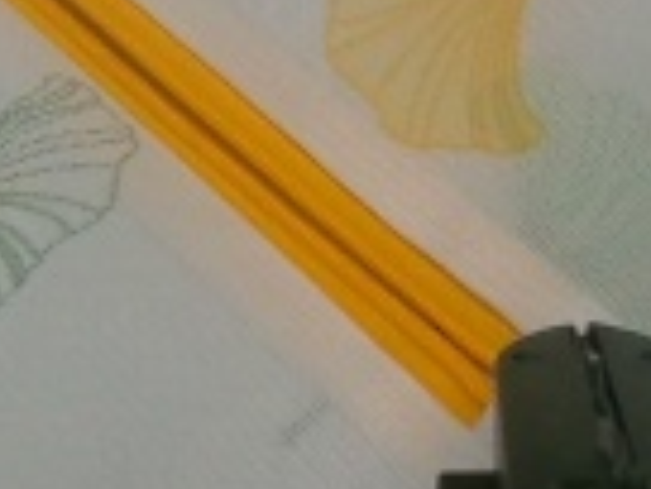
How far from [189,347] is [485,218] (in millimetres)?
39

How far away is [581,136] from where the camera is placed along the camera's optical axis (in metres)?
0.12

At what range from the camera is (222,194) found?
0.449 ft

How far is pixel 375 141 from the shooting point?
132 mm

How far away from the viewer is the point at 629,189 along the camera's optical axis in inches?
4.65

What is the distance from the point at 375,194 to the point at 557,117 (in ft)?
0.08

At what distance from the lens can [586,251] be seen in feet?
0.38

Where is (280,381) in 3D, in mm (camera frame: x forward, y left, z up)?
(123, 5, -16)

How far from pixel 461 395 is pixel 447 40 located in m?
0.05

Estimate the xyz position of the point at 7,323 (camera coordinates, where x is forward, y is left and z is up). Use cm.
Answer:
(13.9, 3.9, -1.0)

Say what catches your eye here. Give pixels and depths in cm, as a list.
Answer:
- strip [155, 74]: 14.9 cm

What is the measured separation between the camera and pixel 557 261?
117 mm

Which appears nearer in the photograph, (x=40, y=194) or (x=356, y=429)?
(x=356, y=429)

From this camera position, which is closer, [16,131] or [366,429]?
[366,429]

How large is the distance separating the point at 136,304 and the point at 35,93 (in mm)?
39

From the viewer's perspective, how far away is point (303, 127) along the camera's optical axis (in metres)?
0.14

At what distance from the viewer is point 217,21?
150 mm
